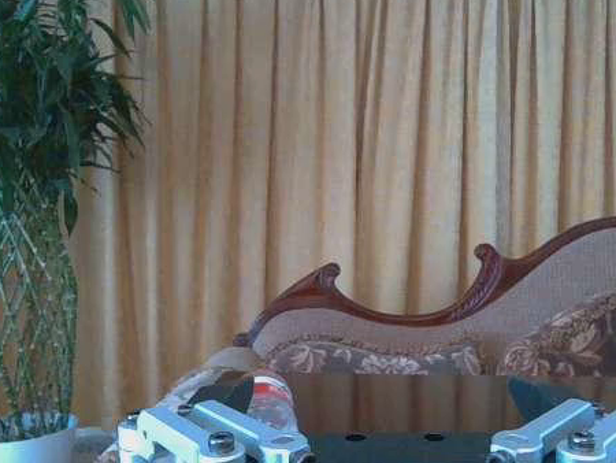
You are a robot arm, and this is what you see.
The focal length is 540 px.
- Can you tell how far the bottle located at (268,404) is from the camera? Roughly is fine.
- 0.5 metres
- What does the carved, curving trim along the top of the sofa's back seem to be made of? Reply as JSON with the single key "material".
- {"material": "wood"}
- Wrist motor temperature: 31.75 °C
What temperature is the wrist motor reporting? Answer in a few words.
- 31.75 °C
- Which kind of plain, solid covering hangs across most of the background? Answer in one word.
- Curtain
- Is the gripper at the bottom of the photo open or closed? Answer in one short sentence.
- The gripper is open.
